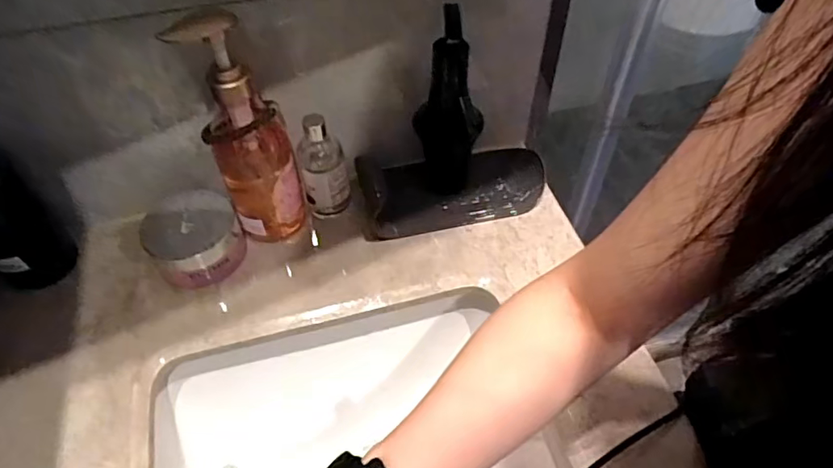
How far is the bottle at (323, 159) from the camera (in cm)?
53.9
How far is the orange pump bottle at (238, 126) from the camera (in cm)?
49.3
